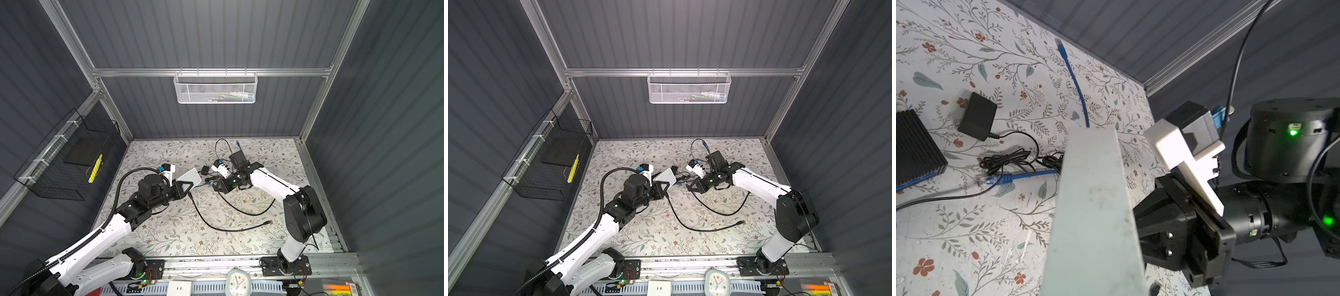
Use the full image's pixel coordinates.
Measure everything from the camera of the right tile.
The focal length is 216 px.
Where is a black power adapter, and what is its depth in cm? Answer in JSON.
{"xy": [977, 120], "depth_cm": 28.1}
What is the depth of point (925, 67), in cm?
28.3
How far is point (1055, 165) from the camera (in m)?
0.371
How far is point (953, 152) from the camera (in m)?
0.272
